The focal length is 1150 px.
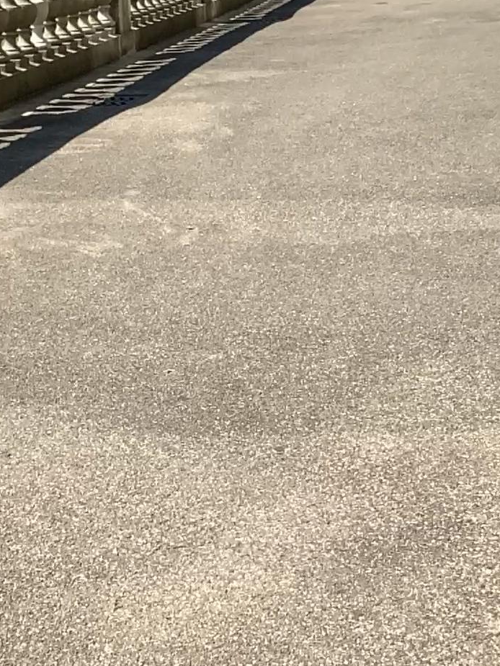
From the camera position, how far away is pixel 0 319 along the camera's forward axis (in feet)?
11.7

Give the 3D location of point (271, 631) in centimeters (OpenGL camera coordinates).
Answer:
(4, -52, -200)

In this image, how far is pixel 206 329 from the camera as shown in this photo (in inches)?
135

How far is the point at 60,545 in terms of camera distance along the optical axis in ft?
7.50

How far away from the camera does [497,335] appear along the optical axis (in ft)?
11.0

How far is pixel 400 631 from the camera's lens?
2000 millimetres

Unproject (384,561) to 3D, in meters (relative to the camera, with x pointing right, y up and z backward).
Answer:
(0.26, -0.44, -2.22)

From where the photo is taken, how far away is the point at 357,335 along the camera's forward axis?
337cm

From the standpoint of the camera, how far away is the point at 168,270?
13.0 ft

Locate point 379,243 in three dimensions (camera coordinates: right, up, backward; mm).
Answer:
(459, 320, -4195)

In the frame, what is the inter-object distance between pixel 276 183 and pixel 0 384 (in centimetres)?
221

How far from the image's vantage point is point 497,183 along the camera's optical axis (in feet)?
16.0

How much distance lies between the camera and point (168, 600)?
6.90 feet
